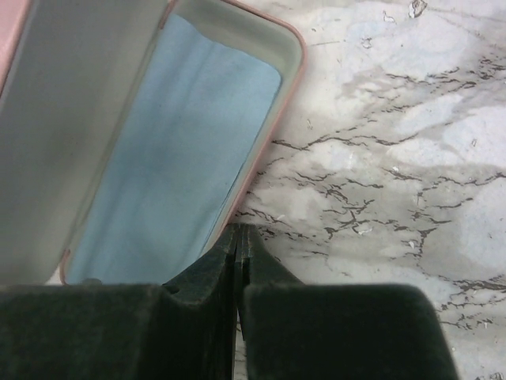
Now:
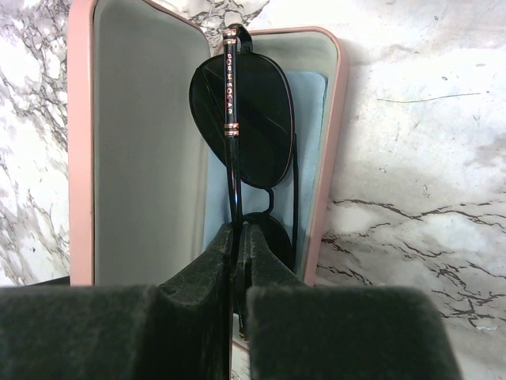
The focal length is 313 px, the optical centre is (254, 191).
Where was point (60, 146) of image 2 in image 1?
out of view
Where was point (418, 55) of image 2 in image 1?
[292, 10]
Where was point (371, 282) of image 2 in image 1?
[272, 216]
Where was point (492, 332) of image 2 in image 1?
[369, 233]
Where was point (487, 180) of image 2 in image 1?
[352, 109]
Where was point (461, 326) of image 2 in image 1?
[347, 235]
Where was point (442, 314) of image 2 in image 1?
[333, 229]
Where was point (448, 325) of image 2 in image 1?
[338, 238]
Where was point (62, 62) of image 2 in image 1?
out of view
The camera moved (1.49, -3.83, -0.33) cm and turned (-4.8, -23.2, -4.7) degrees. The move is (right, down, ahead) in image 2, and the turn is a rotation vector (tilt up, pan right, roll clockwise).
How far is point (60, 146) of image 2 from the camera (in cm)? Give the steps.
In image 1: out of view, so can't triangulate
Depth by eye ≈ 29.2 cm
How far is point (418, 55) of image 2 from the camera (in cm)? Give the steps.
In image 1: (292, 10)
Lens distortion: small
Corrected for the turn = (292, 10) rotated by (4.8, 23.2, 4.7) degrees = (464, -51)
Parallax in y = -51 − 55 = -106 px
Pixels from centre = -51 − 191 = -242 px
Depth = (focal length × move down − pixels from centre × move ahead) / parallax = (313 × (-3.83) − (-242) × (-0.33)) / (-106) = (-1198.79 − 79.86) / (-106) = -1278.65 / (-106) = 12.1 cm
